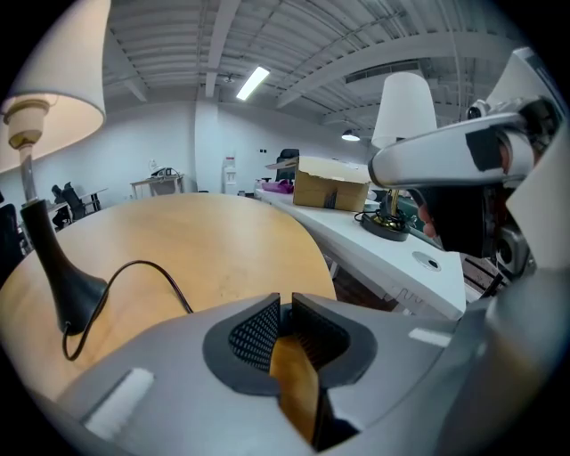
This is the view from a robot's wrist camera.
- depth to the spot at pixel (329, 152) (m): 4.81
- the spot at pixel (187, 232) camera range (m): 0.26
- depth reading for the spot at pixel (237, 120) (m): 2.96
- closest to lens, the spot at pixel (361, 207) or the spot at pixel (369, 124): spot at pixel (361, 207)
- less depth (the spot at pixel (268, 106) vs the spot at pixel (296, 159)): spot at pixel (296, 159)
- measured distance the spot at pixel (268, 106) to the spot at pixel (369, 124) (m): 3.49
